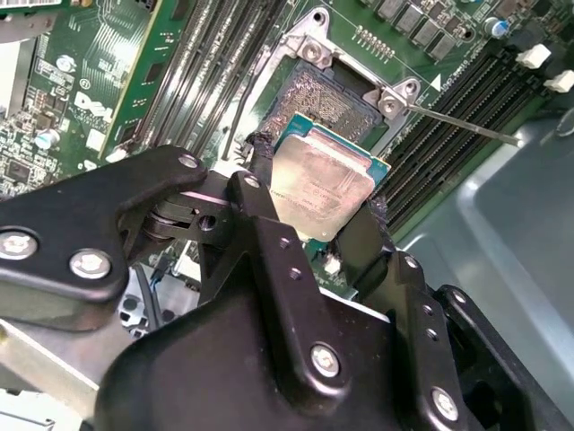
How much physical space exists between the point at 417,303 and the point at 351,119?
0.372 feet

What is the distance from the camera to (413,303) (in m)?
0.095

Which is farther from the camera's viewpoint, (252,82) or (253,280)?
(252,82)

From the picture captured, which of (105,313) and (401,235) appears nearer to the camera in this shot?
(105,313)

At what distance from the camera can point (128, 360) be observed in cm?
5.3

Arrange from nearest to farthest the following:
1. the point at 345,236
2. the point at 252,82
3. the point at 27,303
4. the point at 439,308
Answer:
the point at 27,303 → the point at 439,308 → the point at 345,236 → the point at 252,82

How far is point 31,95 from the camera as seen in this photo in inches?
7.17

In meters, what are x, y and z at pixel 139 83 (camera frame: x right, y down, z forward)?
(-0.063, -0.056, 0.152)

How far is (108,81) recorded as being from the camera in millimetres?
177

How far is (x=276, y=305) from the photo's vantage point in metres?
0.069

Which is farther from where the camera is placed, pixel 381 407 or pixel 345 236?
pixel 345 236

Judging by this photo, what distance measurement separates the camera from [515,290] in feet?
0.493

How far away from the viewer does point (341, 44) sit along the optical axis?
0.541 ft

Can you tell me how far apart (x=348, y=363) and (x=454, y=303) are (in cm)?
6.1

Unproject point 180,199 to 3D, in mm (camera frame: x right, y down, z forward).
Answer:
(-29, -4, 97)

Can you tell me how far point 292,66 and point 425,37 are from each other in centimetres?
6.1

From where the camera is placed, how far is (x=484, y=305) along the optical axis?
15.9 cm

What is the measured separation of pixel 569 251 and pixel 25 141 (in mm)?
270

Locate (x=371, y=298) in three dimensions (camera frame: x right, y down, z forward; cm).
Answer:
(2.8, 2.8, 11.7)

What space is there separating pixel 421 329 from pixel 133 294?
254 mm

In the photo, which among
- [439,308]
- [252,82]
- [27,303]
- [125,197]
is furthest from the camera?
[252,82]

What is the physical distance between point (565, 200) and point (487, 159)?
0.172 ft

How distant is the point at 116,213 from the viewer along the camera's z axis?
0.073 m
